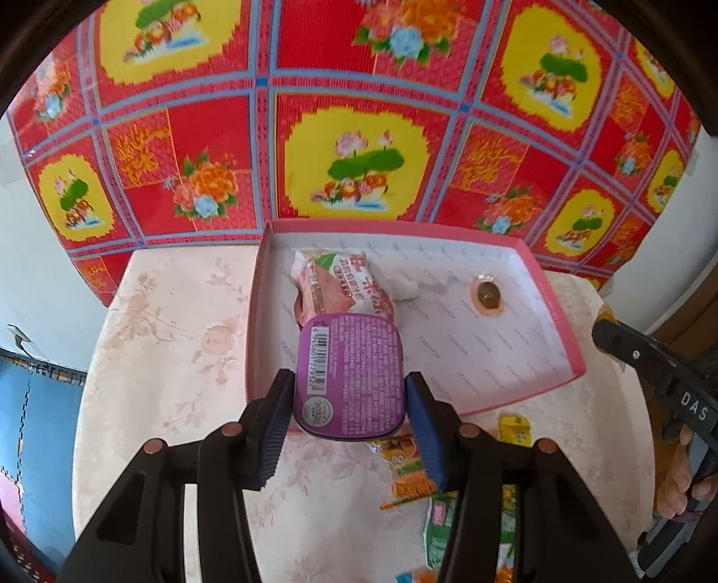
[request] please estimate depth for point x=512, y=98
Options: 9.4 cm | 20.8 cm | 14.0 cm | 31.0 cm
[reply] 14.0 cm
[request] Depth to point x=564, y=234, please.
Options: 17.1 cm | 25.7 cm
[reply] 25.7 cm
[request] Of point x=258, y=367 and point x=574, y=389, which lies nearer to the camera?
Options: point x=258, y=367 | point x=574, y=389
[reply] point x=258, y=367
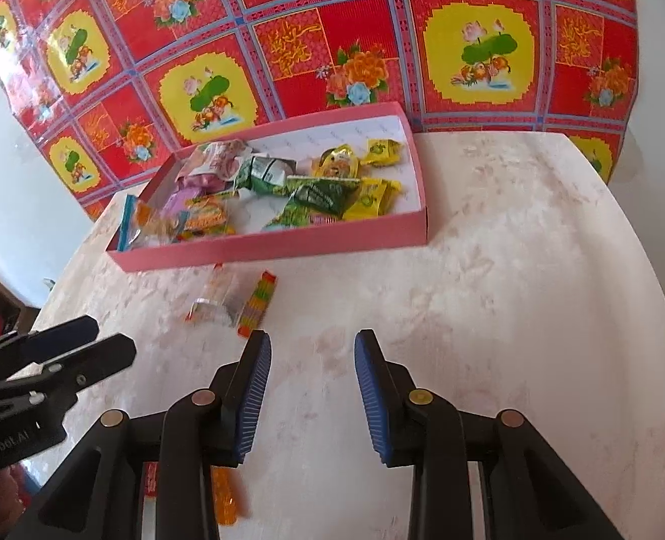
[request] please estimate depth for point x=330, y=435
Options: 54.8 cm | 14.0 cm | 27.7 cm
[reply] 14.0 cm
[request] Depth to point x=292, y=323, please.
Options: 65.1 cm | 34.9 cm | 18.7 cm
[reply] 18.7 cm
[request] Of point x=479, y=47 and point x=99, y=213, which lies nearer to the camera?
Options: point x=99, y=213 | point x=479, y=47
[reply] point x=479, y=47
